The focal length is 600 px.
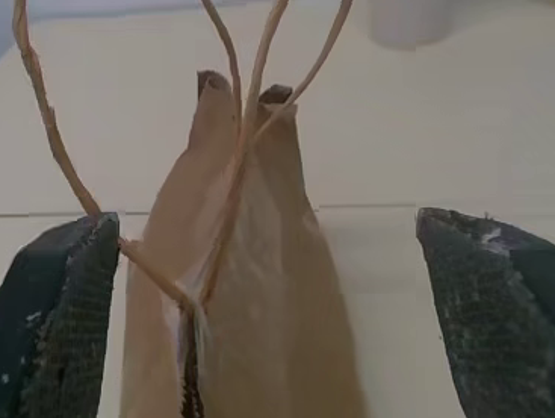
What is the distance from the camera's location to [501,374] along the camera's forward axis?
7.9 cm

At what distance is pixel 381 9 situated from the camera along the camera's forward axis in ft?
1.846

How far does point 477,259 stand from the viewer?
8.7 cm

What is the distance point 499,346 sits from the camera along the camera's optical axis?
80mm

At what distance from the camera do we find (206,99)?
0.856ft

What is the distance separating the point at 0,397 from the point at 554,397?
0.191 ft

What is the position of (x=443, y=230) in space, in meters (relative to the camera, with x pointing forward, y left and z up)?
(0.100, -0.027, -0.003)

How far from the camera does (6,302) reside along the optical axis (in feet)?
0.228

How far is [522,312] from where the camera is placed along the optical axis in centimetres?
7.5

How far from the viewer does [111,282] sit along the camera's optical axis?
0.099m

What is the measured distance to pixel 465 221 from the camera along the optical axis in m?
0.096

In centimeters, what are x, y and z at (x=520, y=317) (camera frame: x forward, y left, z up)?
(7.5, -2.9, -1.3)

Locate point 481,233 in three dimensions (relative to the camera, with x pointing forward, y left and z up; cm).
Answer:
(9.0, -2.9, -0.3)
